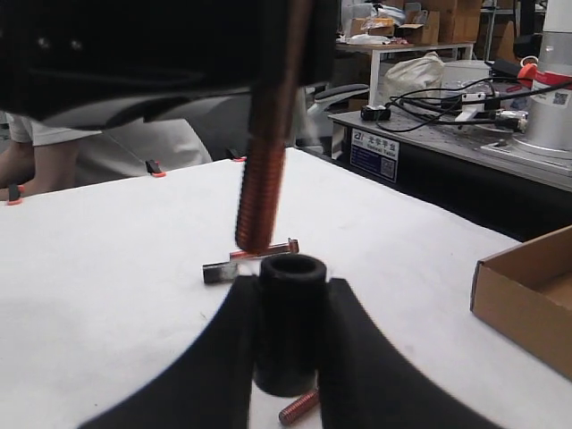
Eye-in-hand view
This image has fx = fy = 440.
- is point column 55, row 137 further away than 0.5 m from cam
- Yes
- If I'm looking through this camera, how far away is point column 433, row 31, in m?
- 3.423 m
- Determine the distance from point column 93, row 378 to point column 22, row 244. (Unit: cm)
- 25.4 cm
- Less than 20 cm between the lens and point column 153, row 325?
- No
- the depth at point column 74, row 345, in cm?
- 33.8 cm
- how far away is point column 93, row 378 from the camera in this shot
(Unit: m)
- 0.307 m
